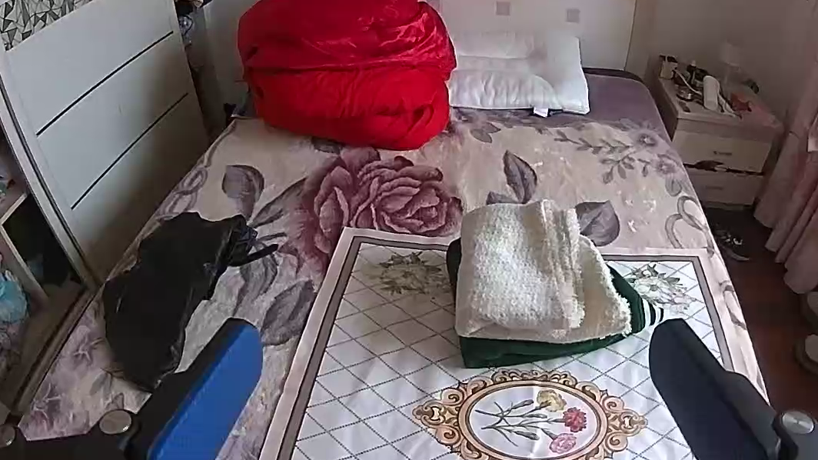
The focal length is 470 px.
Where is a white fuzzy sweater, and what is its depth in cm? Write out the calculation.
Location: (532, 280)
Edges: (460, 265), (610, 275)
Span in pixels = √((610 − 460)² + (275 − 265)²) = 150 px
Real span ≈ 26.4 cm
Depth = focal length × real span ÷ span in pixels = 470 × 26.4 ÷ 150 = 82.7 cm
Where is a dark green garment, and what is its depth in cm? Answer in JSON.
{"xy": [480, 353], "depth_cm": 75.0}
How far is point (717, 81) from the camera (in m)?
1.592
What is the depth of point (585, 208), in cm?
110.7
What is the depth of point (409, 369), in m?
0.755
